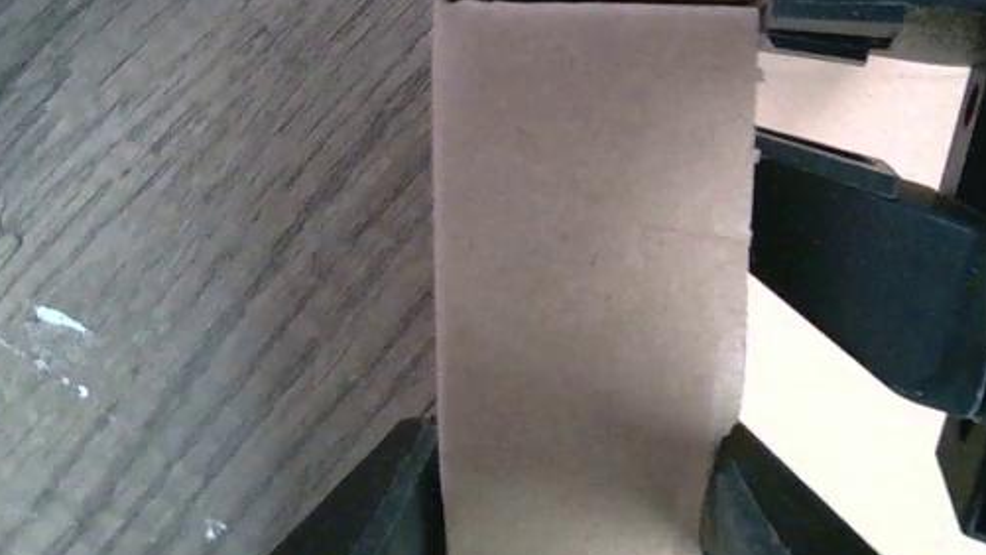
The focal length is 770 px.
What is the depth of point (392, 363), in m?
0.202
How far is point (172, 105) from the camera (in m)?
0.177
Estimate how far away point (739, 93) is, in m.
0.072
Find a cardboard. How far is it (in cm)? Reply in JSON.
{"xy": [593, 93], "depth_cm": 7.2}
